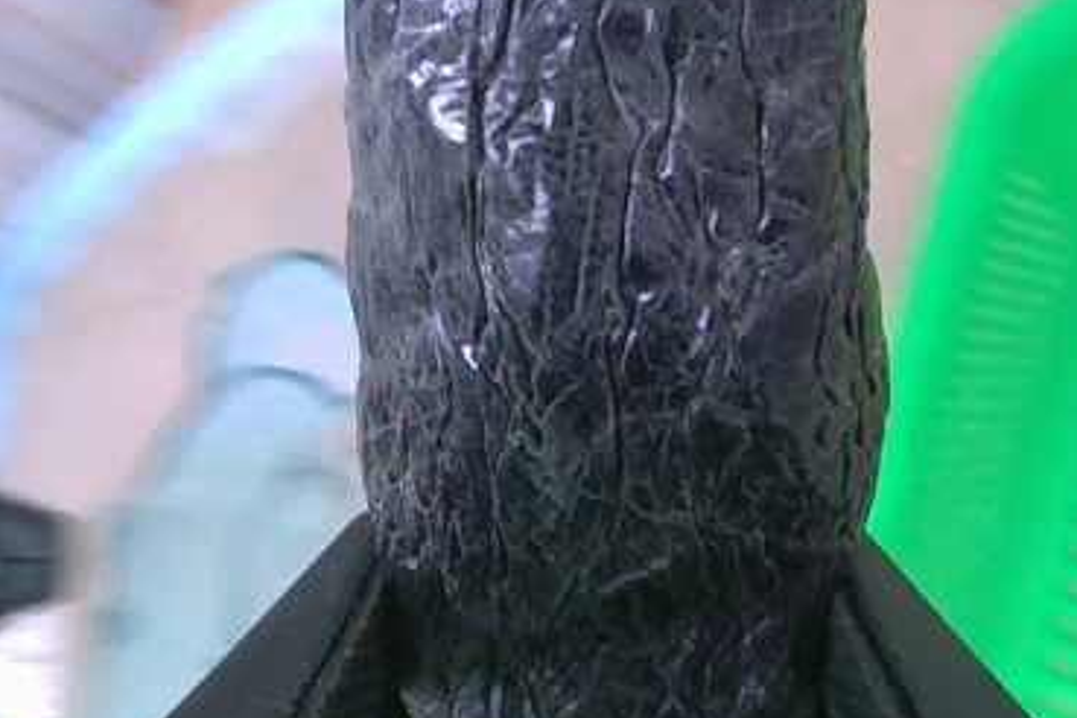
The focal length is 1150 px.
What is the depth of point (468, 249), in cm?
7.8
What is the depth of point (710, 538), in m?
0.081
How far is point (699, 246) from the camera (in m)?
0.077
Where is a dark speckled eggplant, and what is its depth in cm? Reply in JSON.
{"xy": [611, 275], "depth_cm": 7.6}
